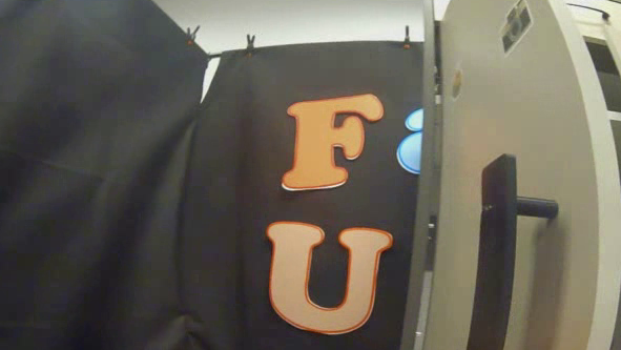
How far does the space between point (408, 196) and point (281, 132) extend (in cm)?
43.0

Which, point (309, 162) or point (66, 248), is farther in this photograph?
point (309, 162)

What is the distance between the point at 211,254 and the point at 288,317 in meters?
0.292

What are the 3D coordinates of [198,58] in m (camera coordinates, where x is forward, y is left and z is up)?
(1.094, 0.410, 0.475)

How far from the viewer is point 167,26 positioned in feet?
2.971

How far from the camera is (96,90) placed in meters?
0.644

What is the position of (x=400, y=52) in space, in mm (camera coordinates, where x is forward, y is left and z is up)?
(985, -277, 454)

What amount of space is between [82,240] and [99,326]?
8.77 inches

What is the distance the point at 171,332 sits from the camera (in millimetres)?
770

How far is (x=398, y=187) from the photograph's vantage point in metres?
0.841

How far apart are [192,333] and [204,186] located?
0.492m

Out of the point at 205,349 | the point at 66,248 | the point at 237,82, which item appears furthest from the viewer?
the point at 237,82

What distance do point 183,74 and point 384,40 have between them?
0.672 metres

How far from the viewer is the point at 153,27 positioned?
836 mm

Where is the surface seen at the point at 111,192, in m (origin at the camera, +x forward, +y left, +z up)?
(0.688, 0.467, -0.037)

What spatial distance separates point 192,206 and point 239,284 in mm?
289

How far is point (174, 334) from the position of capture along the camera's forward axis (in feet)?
2.546

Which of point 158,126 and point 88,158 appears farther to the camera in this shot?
point 158,126

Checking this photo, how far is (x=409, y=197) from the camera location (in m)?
0.824

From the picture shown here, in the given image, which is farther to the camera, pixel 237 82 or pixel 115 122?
pixel 237 82

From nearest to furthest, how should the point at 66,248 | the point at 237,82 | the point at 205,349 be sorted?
the point at 66,248 < the point at 205,349 < the point at 237,82

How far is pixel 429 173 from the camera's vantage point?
0.359 m

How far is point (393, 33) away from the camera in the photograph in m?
1.033
